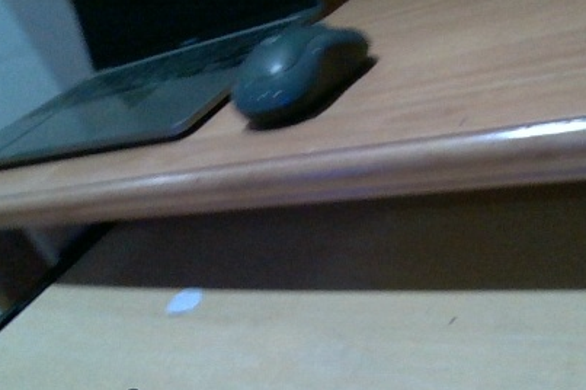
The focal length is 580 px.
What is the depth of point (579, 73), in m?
0.254
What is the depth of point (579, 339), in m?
0.250
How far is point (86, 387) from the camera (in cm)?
35.4
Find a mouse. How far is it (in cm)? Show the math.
Position in the image: (293, 73)
Edges: (244, 116), (344, 29)
Apparent span = √((344 − 244)² + (116 − 29)²) = 133 px
True span ≈ 7.7 cm
Depth = focal length × true span ÷ apparent span = 580 × 7.7 ÷ 133 = 33.6 cm
